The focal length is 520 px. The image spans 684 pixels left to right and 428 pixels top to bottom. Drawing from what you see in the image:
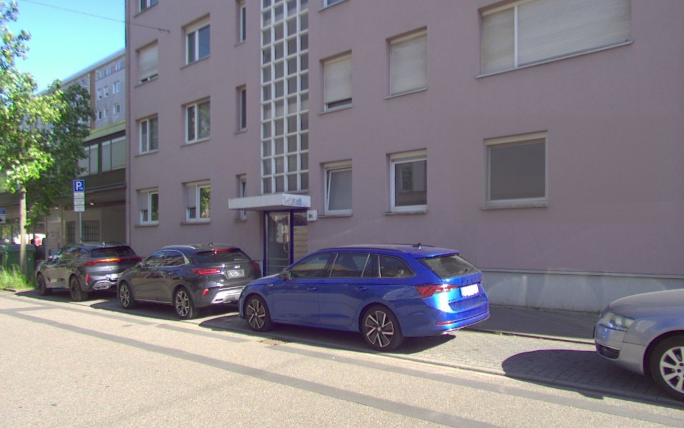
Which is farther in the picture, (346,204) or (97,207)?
(97,207)

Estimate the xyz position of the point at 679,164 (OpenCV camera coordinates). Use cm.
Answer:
(560, -78, 879)

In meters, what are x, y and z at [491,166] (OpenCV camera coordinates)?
(3.28, -1.01, 11.60)

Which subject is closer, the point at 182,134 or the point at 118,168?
the point at 182,134

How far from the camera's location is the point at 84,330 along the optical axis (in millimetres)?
9384

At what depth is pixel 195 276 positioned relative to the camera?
34.1 ft

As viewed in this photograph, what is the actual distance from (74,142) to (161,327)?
14.8 meters

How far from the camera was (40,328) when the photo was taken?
9552 mm

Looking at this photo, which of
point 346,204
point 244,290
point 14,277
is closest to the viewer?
point 244,290

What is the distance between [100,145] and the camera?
27.7 metres

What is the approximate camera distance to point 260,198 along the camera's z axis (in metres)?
14.2

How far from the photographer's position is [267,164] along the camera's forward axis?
53.2 feet

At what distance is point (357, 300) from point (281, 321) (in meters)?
1.71

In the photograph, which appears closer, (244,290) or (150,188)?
(244,290)

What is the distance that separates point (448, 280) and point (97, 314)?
8472mm

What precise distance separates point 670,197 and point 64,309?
13.3m

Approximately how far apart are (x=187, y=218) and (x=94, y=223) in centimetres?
1360

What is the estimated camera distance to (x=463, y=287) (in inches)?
281

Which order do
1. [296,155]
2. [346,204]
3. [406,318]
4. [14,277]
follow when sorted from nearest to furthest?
[406,318] < [346,204] < [296,155] < [14,277]

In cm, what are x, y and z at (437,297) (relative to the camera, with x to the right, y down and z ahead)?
(128, 109, 694)

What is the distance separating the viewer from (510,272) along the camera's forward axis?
34.9 feet

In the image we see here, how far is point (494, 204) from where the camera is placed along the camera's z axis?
11.1 m

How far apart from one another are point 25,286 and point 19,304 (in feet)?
15.8
